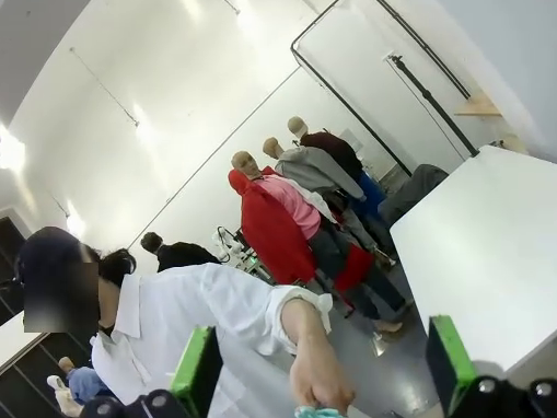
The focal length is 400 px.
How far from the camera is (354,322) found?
10.058 feet

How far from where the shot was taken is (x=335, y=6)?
10.841ft

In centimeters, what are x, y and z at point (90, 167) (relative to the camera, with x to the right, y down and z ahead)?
(-281.4, -61.4, 542.3)

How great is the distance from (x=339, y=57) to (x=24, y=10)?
273.9 cm

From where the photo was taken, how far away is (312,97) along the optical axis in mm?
4677

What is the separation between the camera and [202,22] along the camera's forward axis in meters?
4.595

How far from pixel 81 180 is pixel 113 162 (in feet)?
2.229

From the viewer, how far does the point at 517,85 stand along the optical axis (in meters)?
1.125

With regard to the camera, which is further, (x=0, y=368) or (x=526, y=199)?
(x=0, y=368)

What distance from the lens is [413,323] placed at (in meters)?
2.388

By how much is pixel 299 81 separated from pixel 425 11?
137.58 inches

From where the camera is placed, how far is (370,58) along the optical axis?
3.398 metres

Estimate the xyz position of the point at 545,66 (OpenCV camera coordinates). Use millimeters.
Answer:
(911, -503, 1077)

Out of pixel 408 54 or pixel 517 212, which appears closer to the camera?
pixel 517 212

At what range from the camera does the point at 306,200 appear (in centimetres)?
252.2

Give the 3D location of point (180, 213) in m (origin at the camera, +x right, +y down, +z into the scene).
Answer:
(-1.349, 0.065, 5.291)

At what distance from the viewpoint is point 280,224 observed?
2.450 metres

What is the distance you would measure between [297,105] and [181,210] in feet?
6.858

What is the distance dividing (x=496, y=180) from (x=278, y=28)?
4006 millimetres

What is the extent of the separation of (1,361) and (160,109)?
15.913 ft

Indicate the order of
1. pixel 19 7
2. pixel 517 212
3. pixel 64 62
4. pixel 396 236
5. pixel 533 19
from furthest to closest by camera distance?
pixel 64 62 → pixel 19 7 → pixel 396 236 → pixel 533 19 → pixel 517 212

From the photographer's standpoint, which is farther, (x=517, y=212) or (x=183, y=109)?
(x=183, y=109)

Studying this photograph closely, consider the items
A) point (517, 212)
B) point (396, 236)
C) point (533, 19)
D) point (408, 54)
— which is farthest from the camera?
point (408, 54)
